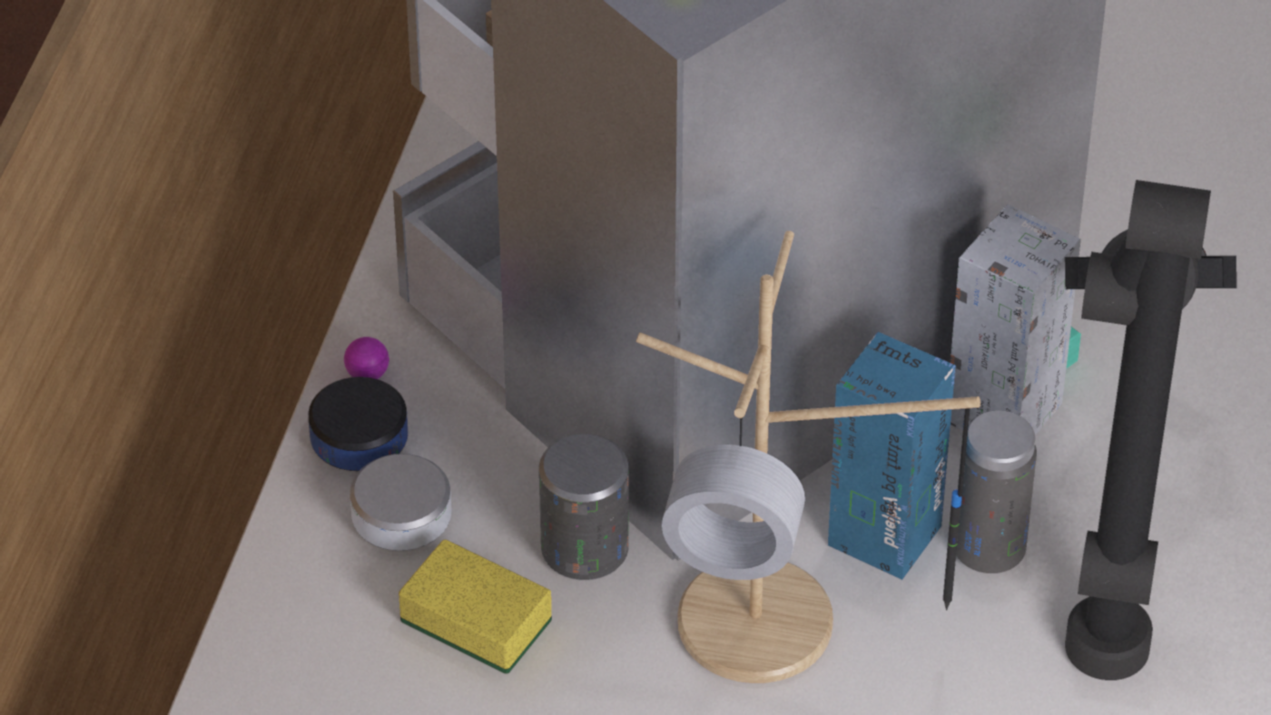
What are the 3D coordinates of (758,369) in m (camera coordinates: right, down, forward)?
(0.093, 0.009, 3.098)

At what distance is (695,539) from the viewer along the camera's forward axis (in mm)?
3127

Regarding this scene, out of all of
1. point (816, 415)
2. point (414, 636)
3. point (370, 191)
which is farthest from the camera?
point (370, 191)

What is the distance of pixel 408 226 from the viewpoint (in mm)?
3546

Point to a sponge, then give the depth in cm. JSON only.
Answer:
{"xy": [475, 606], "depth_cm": 335.0}

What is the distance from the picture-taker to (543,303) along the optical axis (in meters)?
3.38

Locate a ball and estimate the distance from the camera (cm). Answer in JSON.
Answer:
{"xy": [366, 357], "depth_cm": 354.1}

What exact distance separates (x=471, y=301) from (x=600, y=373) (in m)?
0.20

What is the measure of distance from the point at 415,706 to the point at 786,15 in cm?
67.2

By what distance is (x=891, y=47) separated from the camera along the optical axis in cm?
318.7

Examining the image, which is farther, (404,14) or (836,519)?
(404,14)

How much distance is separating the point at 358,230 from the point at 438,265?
0.80 metres

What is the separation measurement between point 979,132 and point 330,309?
110.9 centimetres

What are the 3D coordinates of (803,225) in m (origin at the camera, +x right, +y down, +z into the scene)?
(0.134, -0.105, 3.254)

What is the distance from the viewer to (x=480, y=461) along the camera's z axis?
350.8cm

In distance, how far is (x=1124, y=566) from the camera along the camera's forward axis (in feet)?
10.71

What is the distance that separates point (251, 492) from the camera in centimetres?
409.4

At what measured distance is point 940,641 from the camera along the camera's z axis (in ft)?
11.07

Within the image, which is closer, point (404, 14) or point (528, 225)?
point (528, 225)
